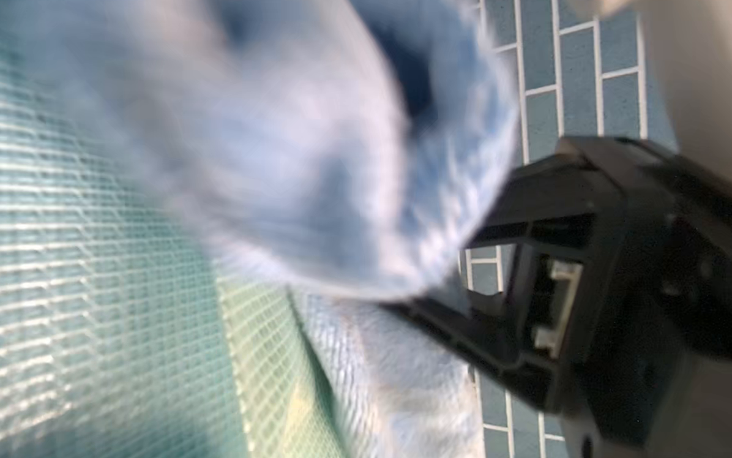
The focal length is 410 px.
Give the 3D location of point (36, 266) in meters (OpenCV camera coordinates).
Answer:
(-0.049, 0.005, 0.052)

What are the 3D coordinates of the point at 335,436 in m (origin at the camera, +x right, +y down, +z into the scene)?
(-0.011, 0.066, 0.140)

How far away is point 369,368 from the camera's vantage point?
144mm

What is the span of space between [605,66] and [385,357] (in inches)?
22.86

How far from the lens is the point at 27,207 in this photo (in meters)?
0.050

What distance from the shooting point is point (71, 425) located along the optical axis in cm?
6.1

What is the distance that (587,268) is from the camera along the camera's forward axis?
4.67 inches

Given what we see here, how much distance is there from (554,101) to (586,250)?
1.847 feet

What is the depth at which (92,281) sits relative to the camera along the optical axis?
0.062m

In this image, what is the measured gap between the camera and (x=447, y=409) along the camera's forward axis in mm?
166

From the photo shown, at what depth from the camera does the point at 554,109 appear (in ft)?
2.049

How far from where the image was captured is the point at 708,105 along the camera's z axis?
11.3 centimetres

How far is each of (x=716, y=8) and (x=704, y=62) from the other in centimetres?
1.2

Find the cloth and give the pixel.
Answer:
(298,161)
